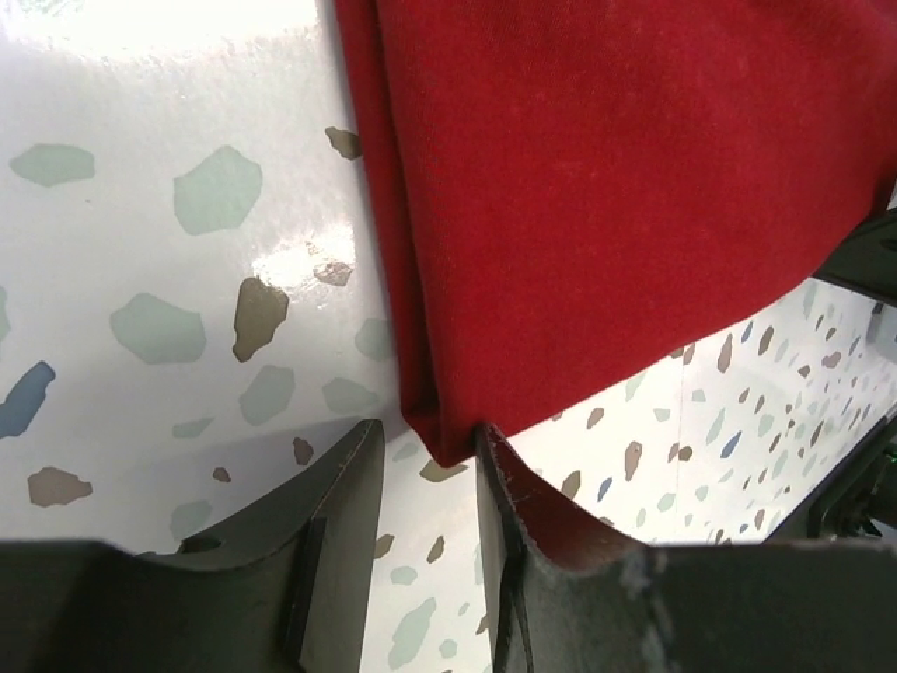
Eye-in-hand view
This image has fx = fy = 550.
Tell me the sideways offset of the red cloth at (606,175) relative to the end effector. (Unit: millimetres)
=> right by 51 millimetres
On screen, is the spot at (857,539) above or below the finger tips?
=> below
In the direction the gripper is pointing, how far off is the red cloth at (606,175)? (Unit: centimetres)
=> 5.9 centimetres
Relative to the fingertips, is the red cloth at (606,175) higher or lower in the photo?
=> higher
